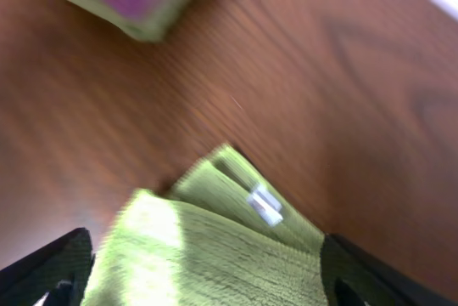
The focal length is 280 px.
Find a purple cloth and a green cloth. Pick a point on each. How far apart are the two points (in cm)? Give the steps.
Purple cloth: pixel (134, 12), depth ≈ 17.0 cm
Green cloth: pixel (192, 252), depth ≈ 15.7 cm
Gap in the image plane ≈ 14.8 cm
Depth gap = 17.0 - 15.7 = 1.3 cm
Straight-line distance = √(gap in the image plane² + depth gap²) = √(14.8² + 1.3²) = 14.9 cm
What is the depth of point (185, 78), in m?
0.202
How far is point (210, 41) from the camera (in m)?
0.211
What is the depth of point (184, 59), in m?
0.205
